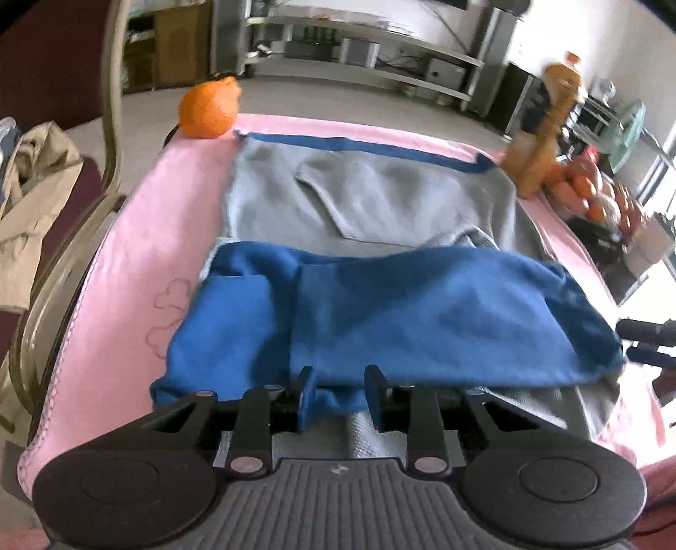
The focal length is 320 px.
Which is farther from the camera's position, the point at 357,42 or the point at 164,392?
the point at 357,42

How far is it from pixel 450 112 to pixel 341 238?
89.32 inches

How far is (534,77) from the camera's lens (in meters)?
1.46

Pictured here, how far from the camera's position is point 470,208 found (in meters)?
0.40

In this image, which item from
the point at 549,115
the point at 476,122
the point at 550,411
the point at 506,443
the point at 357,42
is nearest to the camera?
the point at 506,443

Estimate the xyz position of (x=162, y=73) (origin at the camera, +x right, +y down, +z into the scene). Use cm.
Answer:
(-121.6, -152.2, 145.9)

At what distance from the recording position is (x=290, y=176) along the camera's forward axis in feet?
1.17

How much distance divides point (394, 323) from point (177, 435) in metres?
0.18

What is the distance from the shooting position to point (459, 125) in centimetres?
180.8

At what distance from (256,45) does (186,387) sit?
7.667ft

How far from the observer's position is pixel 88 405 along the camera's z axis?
17.0 centimetres

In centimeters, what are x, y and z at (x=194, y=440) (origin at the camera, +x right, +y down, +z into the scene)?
(-3.6, 3.5, 6.5)

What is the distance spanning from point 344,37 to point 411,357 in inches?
86.37

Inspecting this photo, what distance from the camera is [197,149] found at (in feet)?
1.28

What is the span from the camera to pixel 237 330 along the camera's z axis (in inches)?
8.42

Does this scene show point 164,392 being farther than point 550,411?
No

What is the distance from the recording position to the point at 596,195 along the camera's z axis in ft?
1.40
